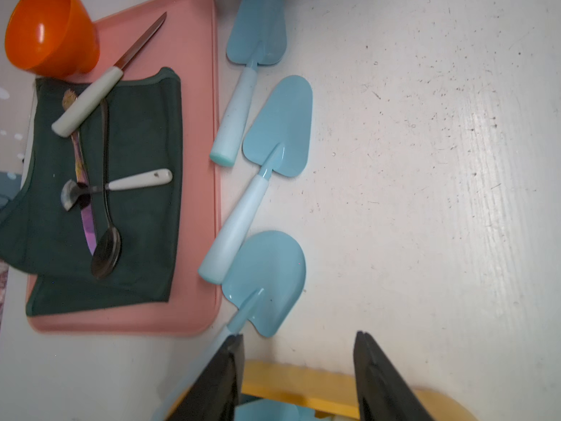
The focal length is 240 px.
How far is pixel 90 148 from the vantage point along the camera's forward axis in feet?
1.09

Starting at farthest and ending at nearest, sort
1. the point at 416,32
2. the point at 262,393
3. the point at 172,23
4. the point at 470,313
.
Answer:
1. the point at 172,23
2. the point at 416,32
3. the point at 470,313
4. the point at 262,393

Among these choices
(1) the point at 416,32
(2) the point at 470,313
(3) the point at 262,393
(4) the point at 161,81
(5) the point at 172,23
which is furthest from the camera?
(5) the point at 172,23

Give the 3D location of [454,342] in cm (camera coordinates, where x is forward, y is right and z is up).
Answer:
(18.5, 14.0, -9.9)

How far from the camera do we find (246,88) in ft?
0.85

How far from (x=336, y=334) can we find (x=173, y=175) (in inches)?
9.13

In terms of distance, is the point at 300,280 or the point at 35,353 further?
the point at 35,353

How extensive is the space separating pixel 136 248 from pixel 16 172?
0.30 metres

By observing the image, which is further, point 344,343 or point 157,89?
point 157,89

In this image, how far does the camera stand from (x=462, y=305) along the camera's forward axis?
0.19 meters

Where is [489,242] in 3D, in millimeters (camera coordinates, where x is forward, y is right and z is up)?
(185, 170, -24)

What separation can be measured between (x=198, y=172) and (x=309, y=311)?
18.3 cm

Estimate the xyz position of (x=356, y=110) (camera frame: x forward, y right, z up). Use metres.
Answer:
(0.233, 0.076, 0.093)

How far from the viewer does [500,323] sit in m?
0.18

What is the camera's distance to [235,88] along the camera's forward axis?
0.26m

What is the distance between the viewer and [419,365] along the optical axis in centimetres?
19.2

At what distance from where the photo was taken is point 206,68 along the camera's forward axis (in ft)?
0.97

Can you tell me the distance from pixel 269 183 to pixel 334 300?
4.92 inches

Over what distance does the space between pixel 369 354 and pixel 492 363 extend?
0.583ft

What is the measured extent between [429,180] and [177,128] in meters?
0.27

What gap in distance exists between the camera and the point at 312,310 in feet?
0.74

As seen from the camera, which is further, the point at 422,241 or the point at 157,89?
the point at 157,89

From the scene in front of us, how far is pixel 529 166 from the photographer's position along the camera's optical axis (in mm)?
181
